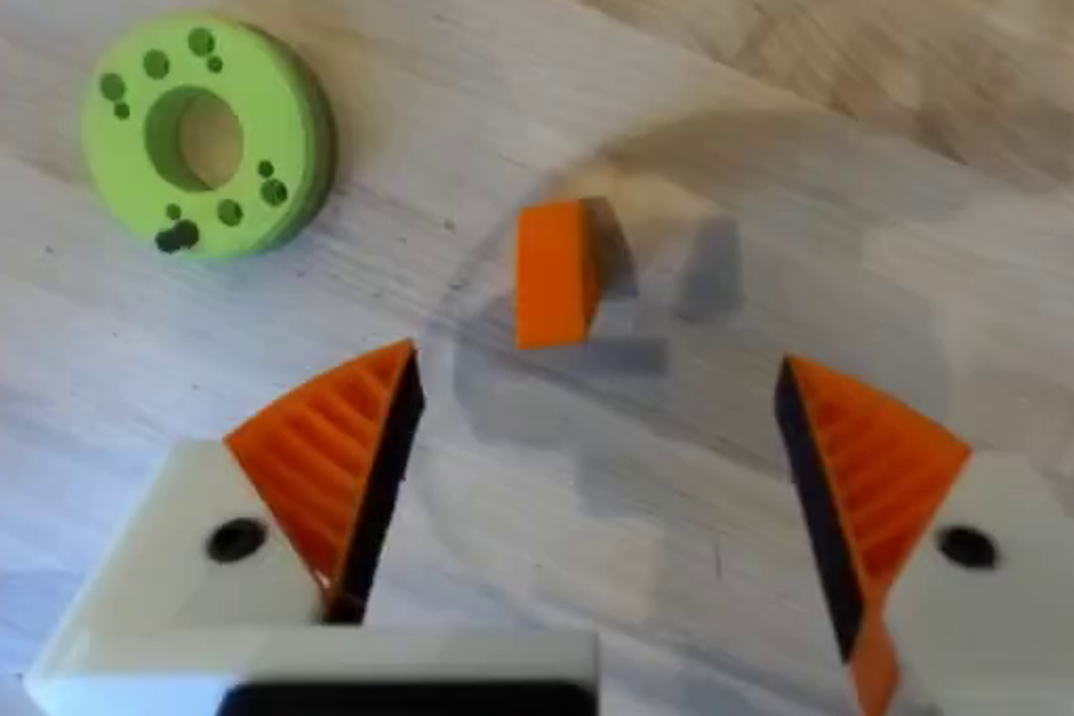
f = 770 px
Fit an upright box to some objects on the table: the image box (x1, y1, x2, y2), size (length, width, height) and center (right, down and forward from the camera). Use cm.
1. orange block: [515, 201, 599, 350], [3.9, 2.3, 8.7], [0.9, -3.2, 25.5] cm
2. green plastic ring: [82, 15, 335, 260], [9.0, 8.3, 2.5], [-12.1, -8.1, 29.3] cm

